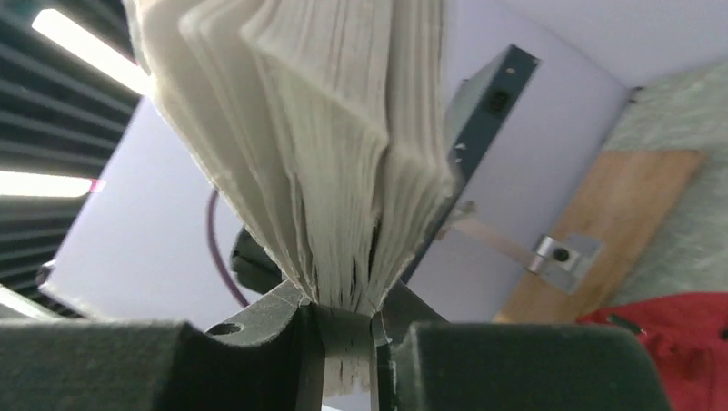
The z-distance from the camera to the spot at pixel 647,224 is 0.558 metres.
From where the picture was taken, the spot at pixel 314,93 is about 0.077 metres away.
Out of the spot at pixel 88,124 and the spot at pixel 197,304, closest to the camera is the spot at pixel 197,304.
